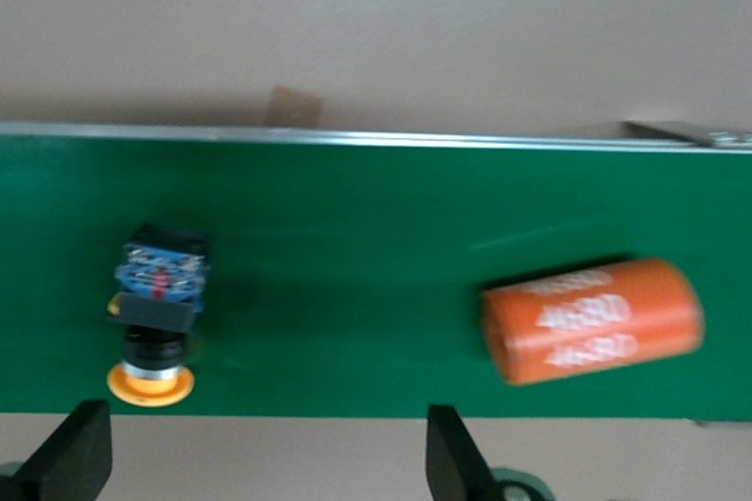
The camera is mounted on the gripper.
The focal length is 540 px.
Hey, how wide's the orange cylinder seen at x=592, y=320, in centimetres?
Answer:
The real width of the orange cylinder seen at x=592, y=320 is roughly 4.8 centimetres.
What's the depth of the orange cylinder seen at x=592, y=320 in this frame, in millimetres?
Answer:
The z-distance from the camera to the orange cylinder seen at x=592, y=320 is 248 millimetres.
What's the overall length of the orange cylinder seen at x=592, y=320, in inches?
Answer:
Measured along its longest side, the orange cylinder seen at x=592, y=320 is about 3.8 inches.
